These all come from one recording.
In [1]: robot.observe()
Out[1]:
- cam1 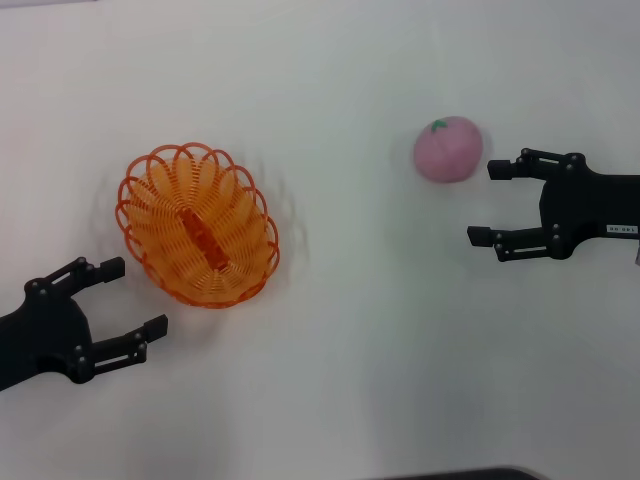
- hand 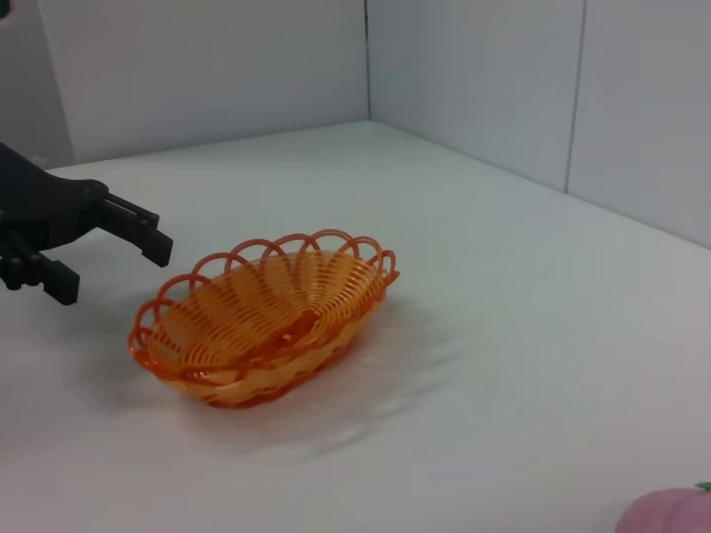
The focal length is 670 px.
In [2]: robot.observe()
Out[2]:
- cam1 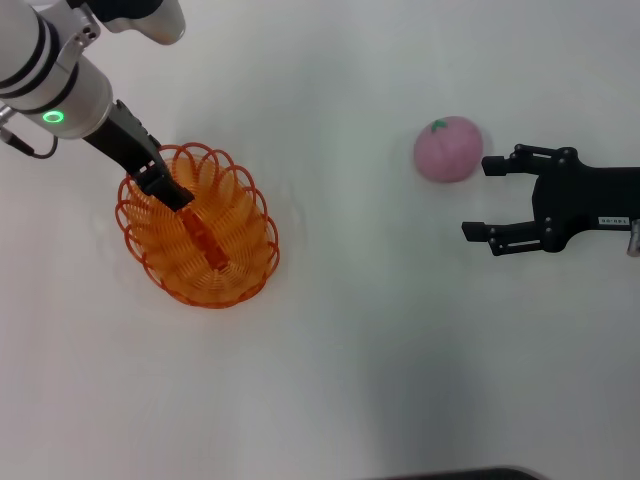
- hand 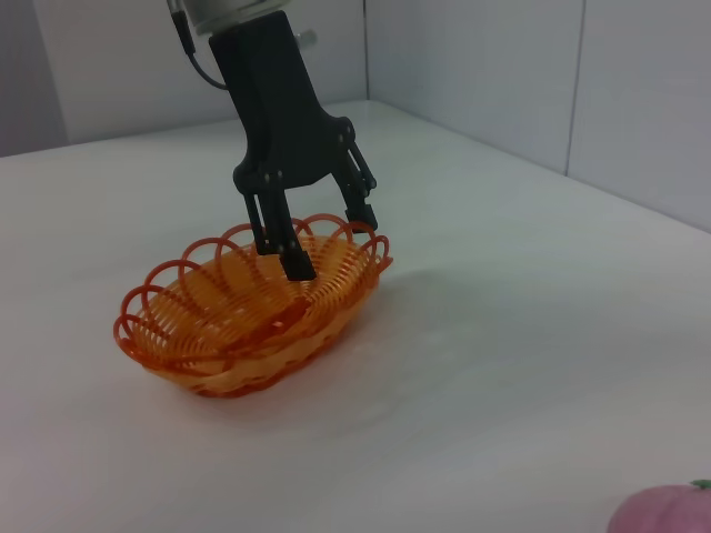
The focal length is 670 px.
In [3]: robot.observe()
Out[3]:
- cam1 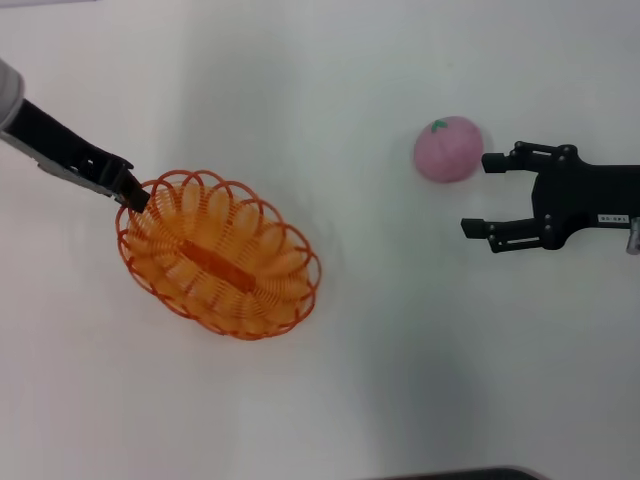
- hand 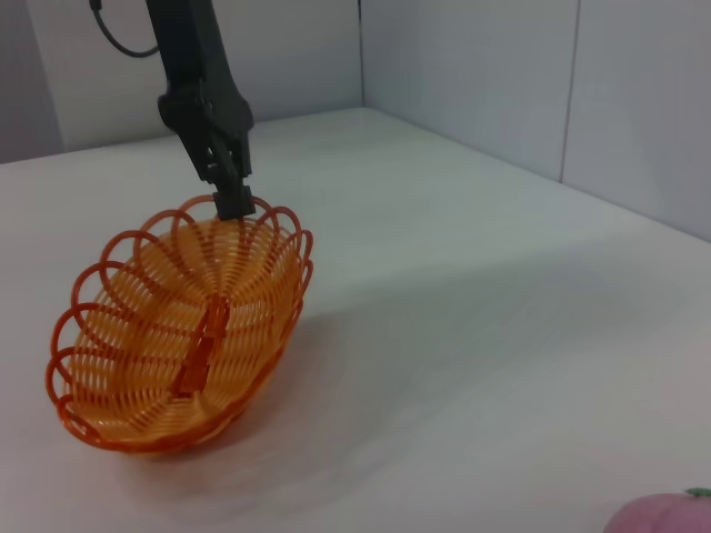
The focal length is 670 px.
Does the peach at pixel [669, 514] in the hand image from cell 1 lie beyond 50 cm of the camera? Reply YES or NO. NO.
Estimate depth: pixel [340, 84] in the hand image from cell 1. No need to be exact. 92 cm.
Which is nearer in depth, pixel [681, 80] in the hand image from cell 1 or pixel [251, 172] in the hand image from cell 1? Pixel [681, 80] in the hand image from cell 1.
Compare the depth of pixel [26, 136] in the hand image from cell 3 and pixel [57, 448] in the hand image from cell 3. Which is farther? Pixel [26, 136] in the hand image from cell 3.
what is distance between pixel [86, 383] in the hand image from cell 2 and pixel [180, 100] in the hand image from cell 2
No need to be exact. 54 cm.
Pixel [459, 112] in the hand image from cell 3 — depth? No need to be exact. 73 cm.
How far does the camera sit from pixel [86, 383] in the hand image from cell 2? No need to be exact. 36 cm.
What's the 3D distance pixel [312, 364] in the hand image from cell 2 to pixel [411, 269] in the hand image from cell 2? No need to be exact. 13 cm.
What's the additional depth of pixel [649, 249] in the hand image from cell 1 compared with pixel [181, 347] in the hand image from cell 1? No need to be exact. 13 cm.
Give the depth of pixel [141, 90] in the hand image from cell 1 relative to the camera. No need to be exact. 81 cm.
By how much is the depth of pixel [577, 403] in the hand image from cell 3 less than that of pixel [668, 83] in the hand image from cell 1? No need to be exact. 17 cm.
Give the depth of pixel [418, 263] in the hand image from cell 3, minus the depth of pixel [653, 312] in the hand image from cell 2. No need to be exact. 8 cm.
